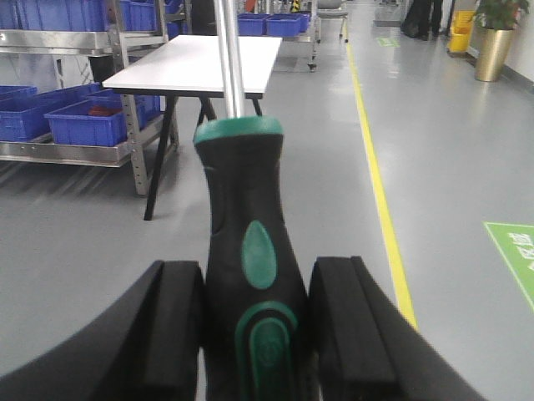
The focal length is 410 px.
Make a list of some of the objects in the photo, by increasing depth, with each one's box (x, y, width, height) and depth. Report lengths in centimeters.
- metal shelf rack: [0, 0, 186, 195]; 182.1 cm
- blue plastic crate: [45, 99, 82, 47]; 194.2 cm
- blue plastic crate: [0, 98, 60, 44]; 200.3 cm
- blue plastic crate: [35, 84, 66, 23]; 241.9 cm

